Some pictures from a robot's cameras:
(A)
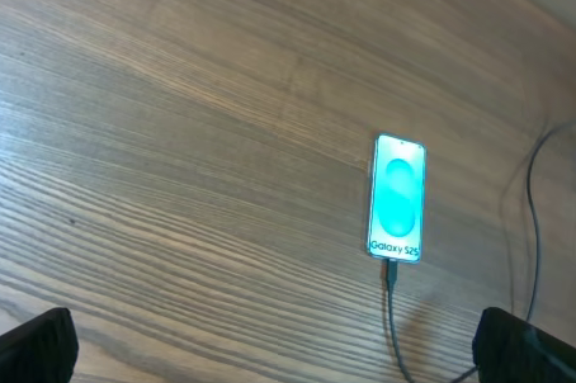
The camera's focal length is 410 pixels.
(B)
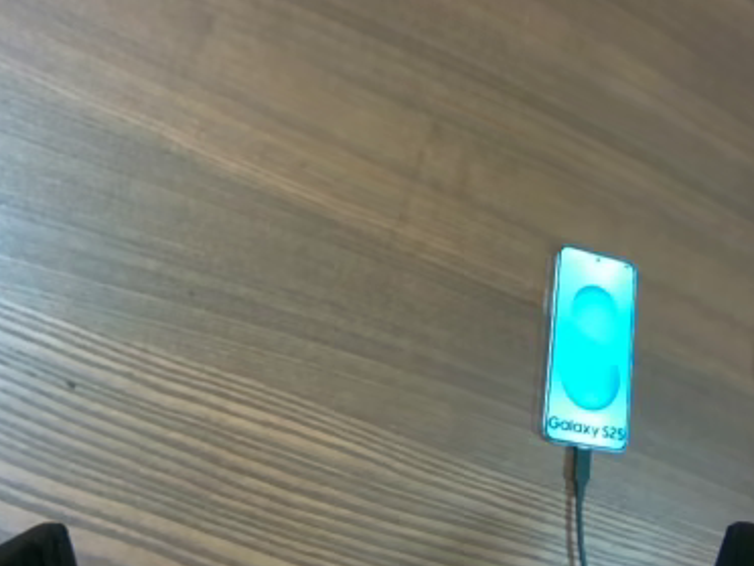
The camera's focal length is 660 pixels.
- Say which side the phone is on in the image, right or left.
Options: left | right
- right
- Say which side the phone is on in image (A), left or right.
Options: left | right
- right
